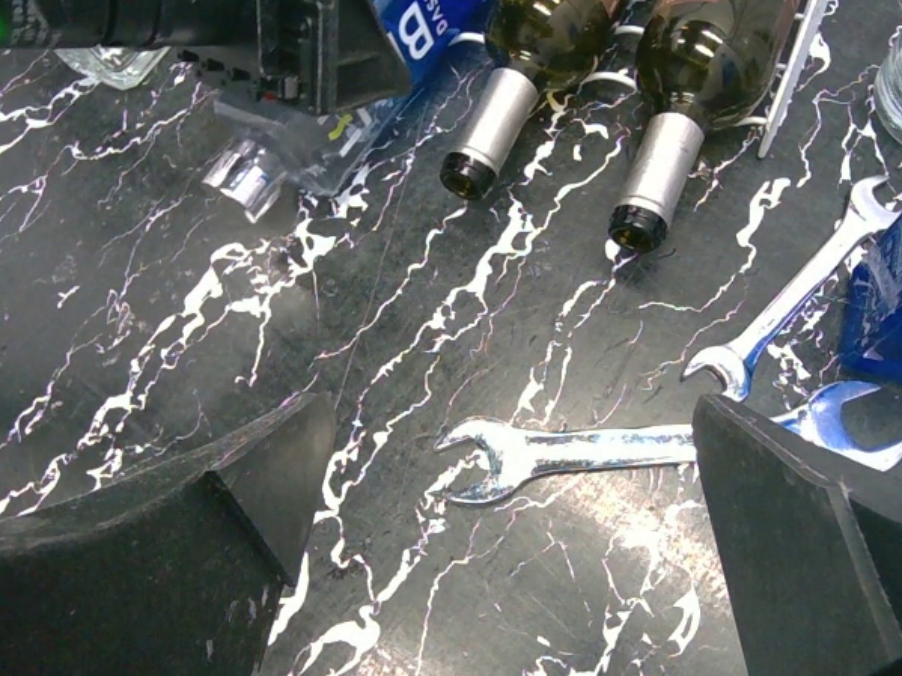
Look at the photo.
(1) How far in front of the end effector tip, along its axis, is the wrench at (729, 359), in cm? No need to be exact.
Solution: 12
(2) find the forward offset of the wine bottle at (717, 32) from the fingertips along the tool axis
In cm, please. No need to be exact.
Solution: 24
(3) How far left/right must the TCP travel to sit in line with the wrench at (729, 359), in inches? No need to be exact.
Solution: right: 4
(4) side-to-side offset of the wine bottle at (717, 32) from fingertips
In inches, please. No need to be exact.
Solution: right: 4
